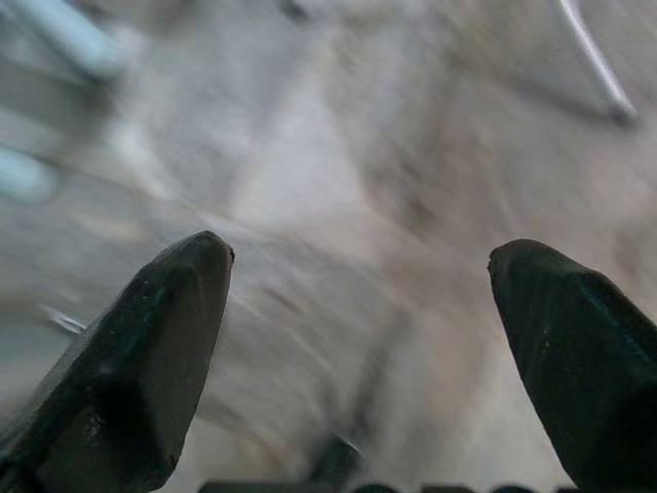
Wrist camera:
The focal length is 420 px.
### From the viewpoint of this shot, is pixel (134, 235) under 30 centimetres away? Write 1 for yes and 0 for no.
0

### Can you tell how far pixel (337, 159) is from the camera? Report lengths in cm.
69.9 centimetres

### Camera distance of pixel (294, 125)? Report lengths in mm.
726 millimetres

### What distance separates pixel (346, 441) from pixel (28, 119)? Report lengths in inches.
34.1 inches

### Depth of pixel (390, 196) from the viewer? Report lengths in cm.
67.9 centimetres

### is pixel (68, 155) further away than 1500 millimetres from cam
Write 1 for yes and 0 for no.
0

